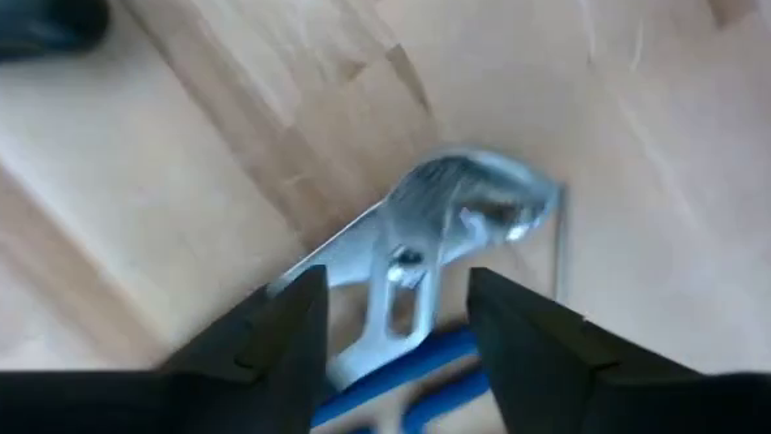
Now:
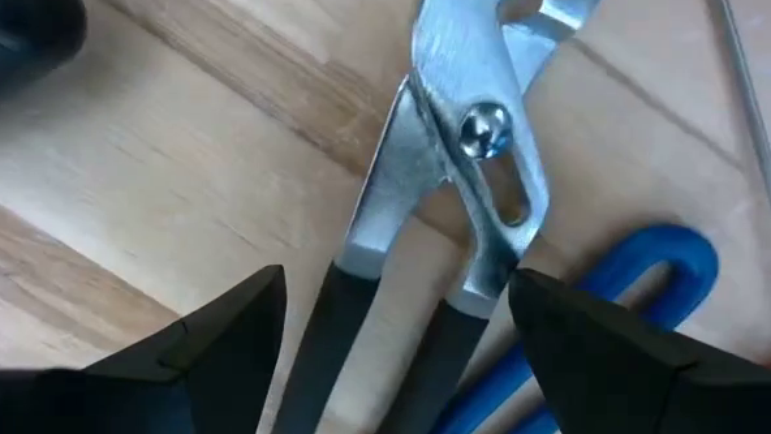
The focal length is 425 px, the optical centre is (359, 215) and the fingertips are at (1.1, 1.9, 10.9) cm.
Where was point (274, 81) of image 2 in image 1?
[244, 125]
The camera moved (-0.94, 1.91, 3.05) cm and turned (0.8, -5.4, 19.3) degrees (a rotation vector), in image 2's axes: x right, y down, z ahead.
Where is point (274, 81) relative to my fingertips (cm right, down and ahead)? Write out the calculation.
In image 1: (244, 125)
Lens distortion: small
Without the rotation = (244, 125) rotated by (-0.8, 5.4, -19.3) degrees = (264, 168)
Shift in y = 168 - 81 = 87 px
Pixels from centre = 168 - 215 = -47 px
Depth = (focal length × move down - pixels from centre × move ahead) / shift = (425 × 1.91 - (-47) × 3.05) / 87 = (811.75 - (-143.35)) / 87 = 955.1 / 87 = 11.0 cm
Right of the camera = (x - centre x) × depth / focal length = (274 - 359) × 11.0 / 425 = -2.2 cm
Down from the camera = (y - centre y) × depth / focal length = (81 - 215) × 11.0 / 425 = -3.5 cm
From the fingertips = (right, down, depth) - fingertips = (-2.2, -3.5, 11.0) - (1.1, 1.9, 10.9) = (-3.3, -5.4, 0.1) cm
Between the fingers? no
